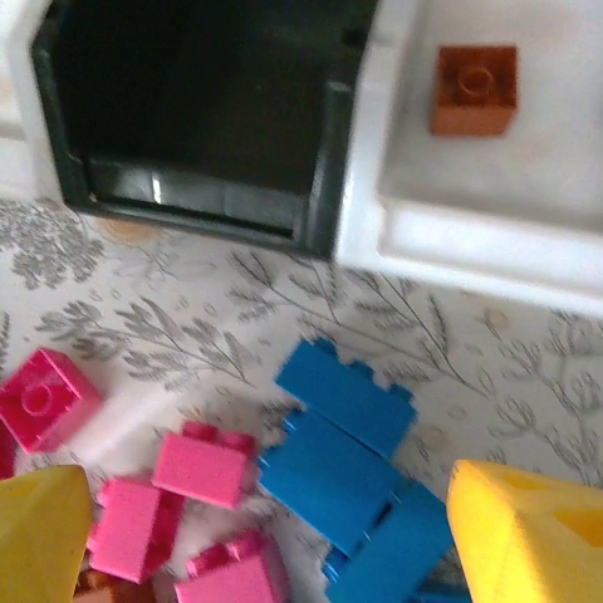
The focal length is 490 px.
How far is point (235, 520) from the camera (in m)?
0.196
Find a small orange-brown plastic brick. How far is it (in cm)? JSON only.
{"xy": [476, 94], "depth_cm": 19.8}
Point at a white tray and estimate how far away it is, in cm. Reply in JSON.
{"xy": [509, 235], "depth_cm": 16.2}
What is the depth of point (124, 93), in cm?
21.9
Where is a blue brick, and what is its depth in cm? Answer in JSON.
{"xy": [376, 415], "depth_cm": 16.7}
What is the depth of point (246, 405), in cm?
20.7
